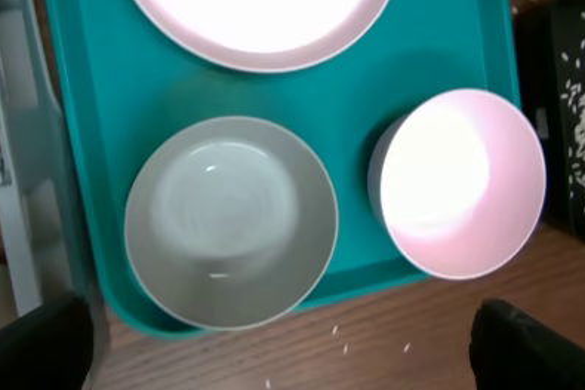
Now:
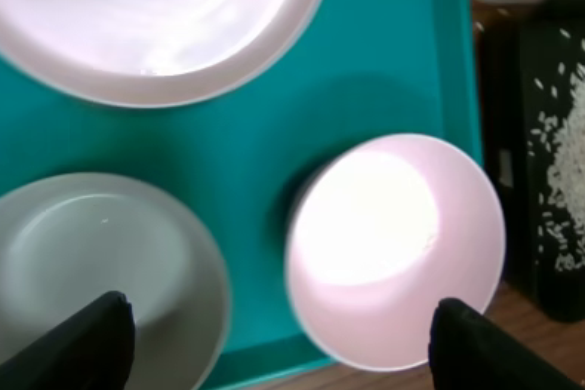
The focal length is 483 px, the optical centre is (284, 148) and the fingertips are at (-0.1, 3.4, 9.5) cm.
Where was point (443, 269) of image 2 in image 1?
[494, 210]
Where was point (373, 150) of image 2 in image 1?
[439, 106]
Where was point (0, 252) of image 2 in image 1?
[156, 186]
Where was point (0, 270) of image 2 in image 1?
[154, 202]
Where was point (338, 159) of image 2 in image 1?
[410, 114]
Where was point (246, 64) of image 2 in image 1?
[339, 39]
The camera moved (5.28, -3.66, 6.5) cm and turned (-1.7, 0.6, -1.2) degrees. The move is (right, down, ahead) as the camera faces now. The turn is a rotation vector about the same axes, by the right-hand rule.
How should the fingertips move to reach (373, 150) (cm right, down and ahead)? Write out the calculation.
Match in image 1: (439, 106)
Lens distortion: small
Corrected for the turn = (439, 106) rotated by (1.7, -0.6, 1.2) degrees = (435, 95)
Shift in x = 435 - 373 = 62 px
Pixels from centre = 435 - 284 = 151 px
Depth = (focal length * move right - pixels from centre * move ahead) / shift = (483 * 5.28 - 151 * 6.5) / 62 = (2550.24 - 981.5) / 62 = 1568.74 / 62 = 25.3 cm
Right of the camera = (x - centre x) * depth / focal length = (373 - 284) * 25.3 / 483 = 4.7 cm
Down from the camera = (y - centre y) * depth / focal length = (150 - 148) * 25.3 / 483 = 0.1 cm
Offset = (right, down, depth) - fingertips = (4.7, 0.1, 25.3) - (-0.1, 3.4, 9.5) = (4.8, -3.3, 15.8) cm
Between the fingers? no
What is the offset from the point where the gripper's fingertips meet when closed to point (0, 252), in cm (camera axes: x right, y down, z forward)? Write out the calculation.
Match in image 1: (156, 186)
Lens distortion: small
Corrected for the turn = (156, 186) rotated by (1.7, -0.6, 1.2) degrees = (150, 169)
Shift in x = 150 - 0 = 150 px
Pixels from centre = 150 - 284 = -134 px
Depth = (focal length * move right - pixels from centre * move ahead) / shift = (483 * 5.28 - (-134) * 6.5) / 150 = (2550.24 - (-871)) / 150 = 3421.24 / 150 = 22.8 cm
Right of the camera = (x - centre x) * depth / focal length = (0 - 284) * 22.8 / 483 = -13.4 cm
Down from the camera = (y - centre y) * depth / focal length = (252 - 148) * 22.8 / 483 = 4.9 cm
Offset = (right, down, depth) - fingertips = (-13.4, 4.9, 22.8) - (-0.1, 3.4, 9.5) = (-13.3, 1.5, 13.3) cm
Between the fingers? no
